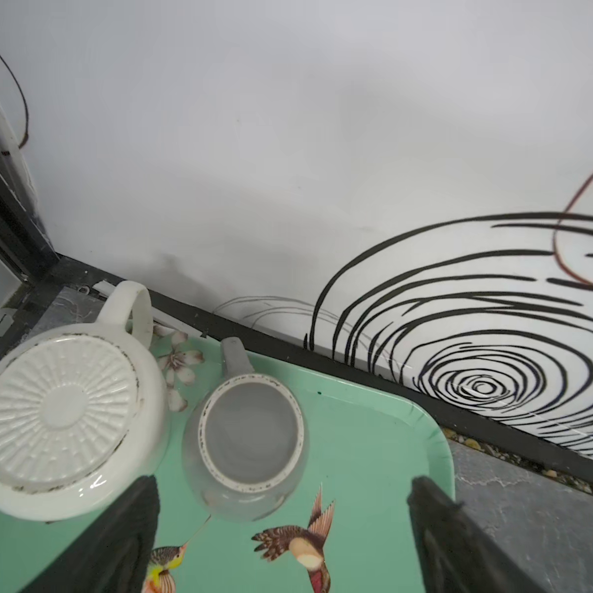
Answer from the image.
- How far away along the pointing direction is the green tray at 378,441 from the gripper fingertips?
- Estimated 13.3 centimeters.
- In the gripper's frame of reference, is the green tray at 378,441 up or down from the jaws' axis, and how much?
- You'd move 13.0 centimeters down.
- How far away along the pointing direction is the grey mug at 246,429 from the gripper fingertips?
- Estimated 6.0 centimeters.
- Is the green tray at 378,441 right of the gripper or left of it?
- My answer: right.
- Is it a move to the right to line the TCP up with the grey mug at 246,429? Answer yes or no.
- No
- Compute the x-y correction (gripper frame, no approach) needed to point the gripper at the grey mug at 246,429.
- It's 1.7 centimeters left and 3.9 centimeters down.
